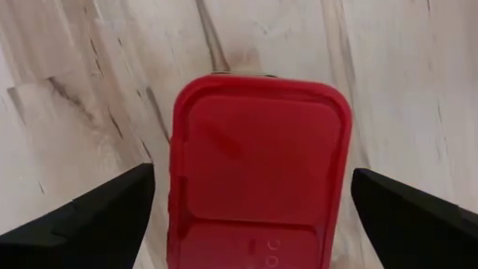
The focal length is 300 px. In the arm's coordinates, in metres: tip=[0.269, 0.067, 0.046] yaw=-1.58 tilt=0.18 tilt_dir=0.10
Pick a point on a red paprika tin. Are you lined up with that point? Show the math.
Red paprika tin: at (260, 181)
Spot straight below the gripper: (255, 179)
Gap right in the picture ~ -0.001 m
Gap up in the picture ~ 0.009 m
Picture right, in the arm's axes = (cos(yaw), sin(yaw)) = (cos(-1.58), sin(-1.58)) = (-0.009, -1.000)
Picture up, in the arm's axes = (-sin(yaw), cos(yaw)) = (1.000, -0.009)
Move = gap right * picture right + gap up * picture up = -0.001 * (-0.009, -1.000) + 0.009 * (1.000, -0.009) = (0.009, 0.001) m
New position = tip + move = (0.269, 0.067) + (0.009, 0.001) = (0.278, 0.068) m
Distance to move = sqrt(0.009**2 + 0.001**2) = 0.009 m
Lined up (within 0.02 m)? 0.009 < 0.02, so yes
